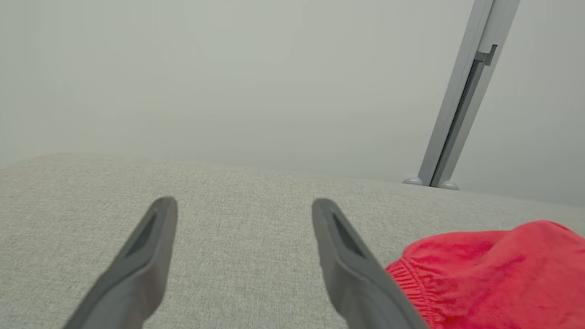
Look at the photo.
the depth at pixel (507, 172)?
29.8 inches

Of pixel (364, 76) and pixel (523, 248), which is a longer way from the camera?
Pixel (364, 76)

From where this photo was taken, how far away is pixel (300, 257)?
11.4 inches

